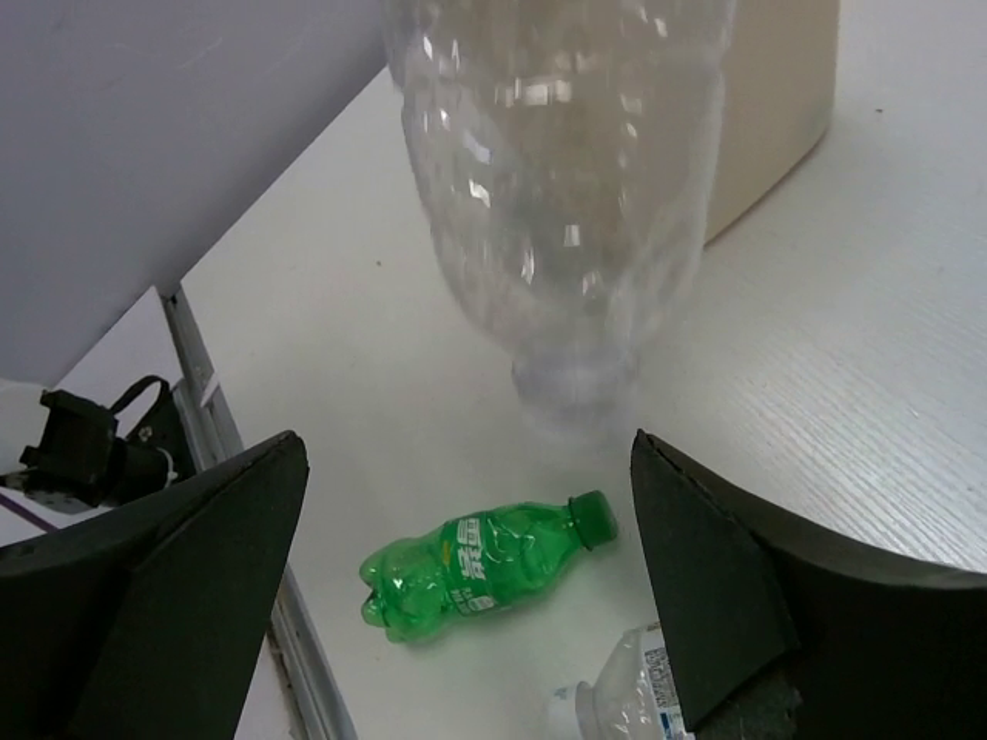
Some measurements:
1. Is there a green bottle in this image?
Yes.
2. How much do the fingers need to go left or right to get in line with the labelled bottle at pixel column 625, row 702?
Right by 67 millimeters.
